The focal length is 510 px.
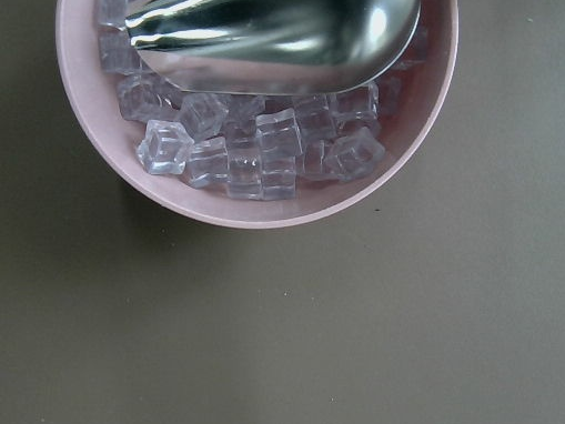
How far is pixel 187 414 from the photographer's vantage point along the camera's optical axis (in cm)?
35.2

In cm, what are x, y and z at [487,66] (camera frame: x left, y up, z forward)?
(-14.0, 9.9, 35.1)

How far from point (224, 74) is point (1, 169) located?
0.188 metres

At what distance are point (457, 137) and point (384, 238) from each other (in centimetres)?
8.5

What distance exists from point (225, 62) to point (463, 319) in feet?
0.753

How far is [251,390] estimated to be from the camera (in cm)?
35.1

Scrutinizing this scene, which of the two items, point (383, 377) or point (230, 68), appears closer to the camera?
point (230, 68)

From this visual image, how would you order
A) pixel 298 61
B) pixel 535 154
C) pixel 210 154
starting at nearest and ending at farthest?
pixel 298 61
pixel 210 154
pixel 535 154

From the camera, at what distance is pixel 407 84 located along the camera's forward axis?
298mm

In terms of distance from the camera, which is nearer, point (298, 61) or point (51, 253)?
point (298, 61)

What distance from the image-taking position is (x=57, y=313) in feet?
1.163

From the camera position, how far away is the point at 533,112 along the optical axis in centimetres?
34.9

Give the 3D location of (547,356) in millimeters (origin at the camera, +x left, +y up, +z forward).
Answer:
(-181, -99, 347)

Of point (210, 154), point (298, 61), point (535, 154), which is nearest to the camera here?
point (298, 61)

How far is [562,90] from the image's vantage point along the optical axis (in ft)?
1.145

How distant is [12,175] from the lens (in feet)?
1.167

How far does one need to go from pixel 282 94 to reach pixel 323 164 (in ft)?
0.150

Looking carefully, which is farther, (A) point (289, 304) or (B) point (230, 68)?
(A) point (289, 304)

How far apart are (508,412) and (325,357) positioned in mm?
131

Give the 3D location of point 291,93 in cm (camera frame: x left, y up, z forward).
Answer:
(-0.5, 6.3, 27.4)

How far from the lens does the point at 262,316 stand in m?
0.352

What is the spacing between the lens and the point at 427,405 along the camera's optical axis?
348mm

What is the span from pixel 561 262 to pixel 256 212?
0.218 meters
